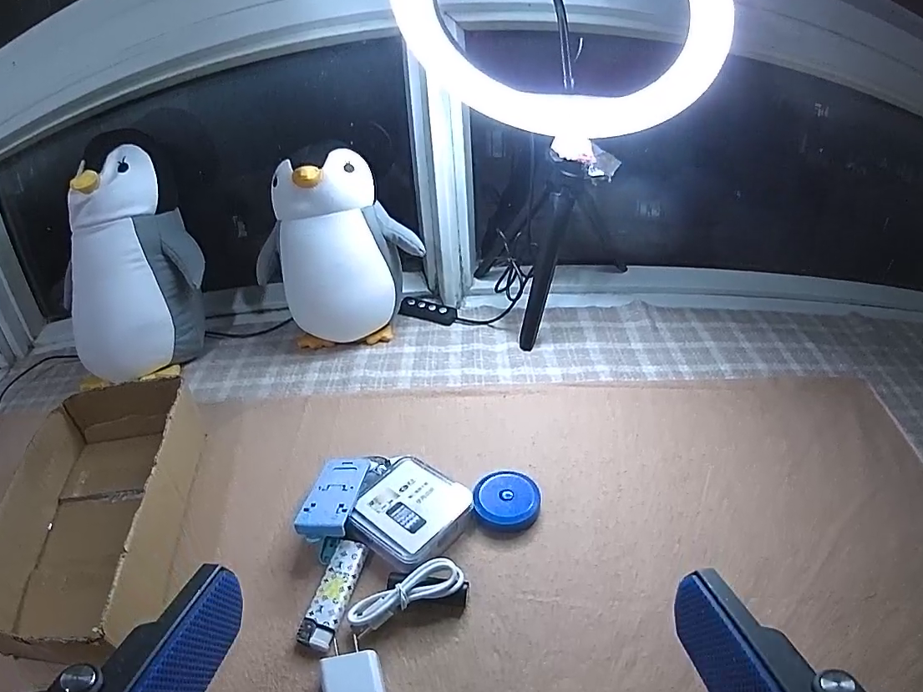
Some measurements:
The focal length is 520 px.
How wide does the blue disc near (506, 499) measure?
4.8 cm
Find the real distance, not the image one, between the blue disc near (506, 499) and the cardboard box near (75, 563).
36.5 cm
Which one is more distant from the lens: the white charger near (353, 688) or the cardboard box near (75, 563)?
The cardboard box
